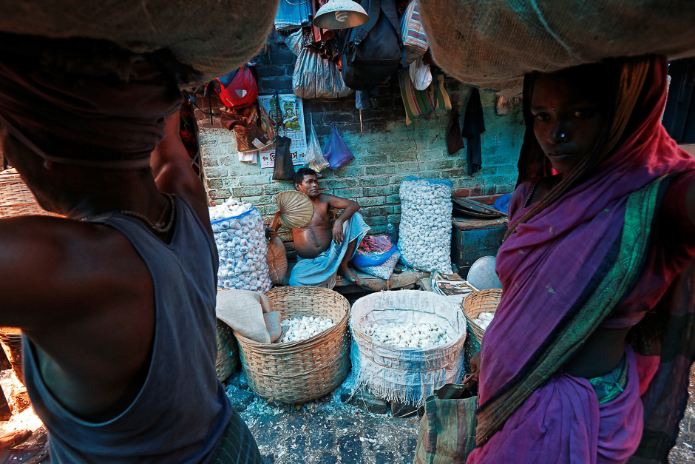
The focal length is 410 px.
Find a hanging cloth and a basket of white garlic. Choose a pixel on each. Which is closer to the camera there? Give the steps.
Hanging cloth: pixel (474, 131), depth ≈ 329.4 cm
Basket of white garlic: pixel (406, 343), depth ≈ 238.4 cm
Comparison: 238.4 < 329.4
Closer: basket of white garlic
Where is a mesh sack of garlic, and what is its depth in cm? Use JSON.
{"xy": [426, 224], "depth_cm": 312.7}
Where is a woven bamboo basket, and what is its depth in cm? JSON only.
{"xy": [301, 356], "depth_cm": 218.5}
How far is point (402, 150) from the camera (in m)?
3.385
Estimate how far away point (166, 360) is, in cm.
95.1
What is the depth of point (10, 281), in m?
0.793
